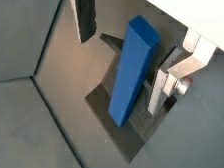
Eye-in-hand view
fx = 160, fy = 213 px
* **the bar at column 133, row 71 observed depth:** 0.18 m
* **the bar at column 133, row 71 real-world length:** 0.15 m
